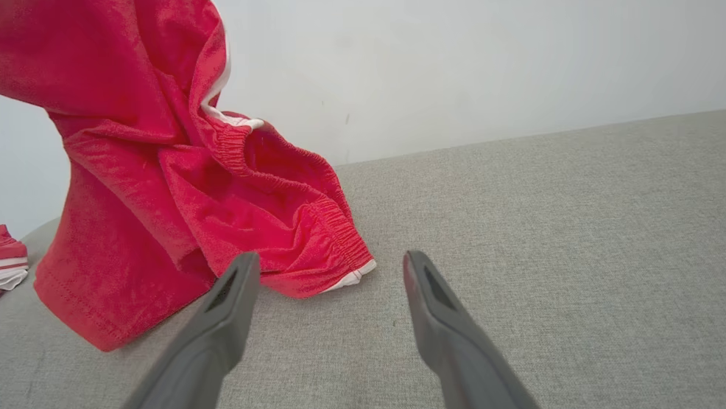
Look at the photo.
Question: is the camera less than 53 cm away from the point at <333, 337>
Answer: Yes.

Question: Camera-to-point at <319, 195> range? Reply in plain English.
Answer: As far as I can tell, the point at <319, 195> is 23.5 cm from the camera.

Question: Give the 3D distance separating the point at <548, 261> and the point at <333, 337>. Reply in plain English.
Answer: Measured in 3D, the distance from the point at <548, 261> to the point at <333, 337> is 14.7 cm.

Question: Between the point at <722, 345> and the point at <319, 195>, what's the distance? Reply in plain English.
Answer: Taking depth into account, the point at <722, 345> and the point at <319, 195> are 22.7 cm apart.

Question: Estimate depth: the point at <387, 166>. Reply in plain English.
Answer: The distance from the camera to the point at <387, 166> comes out to 41.3 cm.

Question: As seen in the photo, which lies farther from the camera: the point at <548, 261> or the point at <722, 345>? Reply in plain English.
Answer: Out of the point at <548, 261> and the point at <722, 345>, the one further from the camera is the point at <548, 261>.

